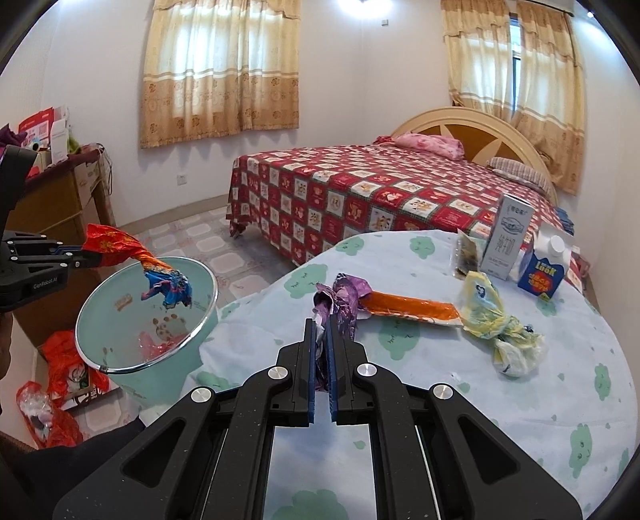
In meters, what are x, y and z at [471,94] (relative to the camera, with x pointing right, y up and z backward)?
(1.529, 1.658, -1.651)

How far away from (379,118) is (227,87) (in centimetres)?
180.0

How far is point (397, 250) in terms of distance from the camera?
0.359m

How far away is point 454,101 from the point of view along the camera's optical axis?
5.889ft

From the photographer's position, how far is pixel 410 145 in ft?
6.324

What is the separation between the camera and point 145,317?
0.357 metres

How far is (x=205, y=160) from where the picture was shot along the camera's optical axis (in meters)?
1.893

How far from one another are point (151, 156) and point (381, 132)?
247.5cm

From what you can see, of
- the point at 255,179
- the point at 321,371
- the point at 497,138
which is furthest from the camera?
the point at 497,138

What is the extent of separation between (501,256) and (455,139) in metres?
2.336

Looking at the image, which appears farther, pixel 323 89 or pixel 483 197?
pixel 323 89

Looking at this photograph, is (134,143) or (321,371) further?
(134,143)

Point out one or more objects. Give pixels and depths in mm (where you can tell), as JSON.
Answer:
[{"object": "bed", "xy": [380, 192], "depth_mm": 679}, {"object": "crumpled purple wrapper", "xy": [344, 300]}, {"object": "orange wrapper", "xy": [412, 306], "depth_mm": 234}, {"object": "round table", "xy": [520, 400]}, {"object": "knotted yellow bag", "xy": [496, 320], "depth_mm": 198}, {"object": "milk carton", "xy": [508, 236], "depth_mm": 286}]

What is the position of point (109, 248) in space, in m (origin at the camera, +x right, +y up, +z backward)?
(-0.201, 0.014, -0.178)

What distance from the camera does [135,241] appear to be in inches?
8.13

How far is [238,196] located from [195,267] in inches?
45.91

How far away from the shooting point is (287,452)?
12.6cm

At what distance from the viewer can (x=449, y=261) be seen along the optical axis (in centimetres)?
34.3
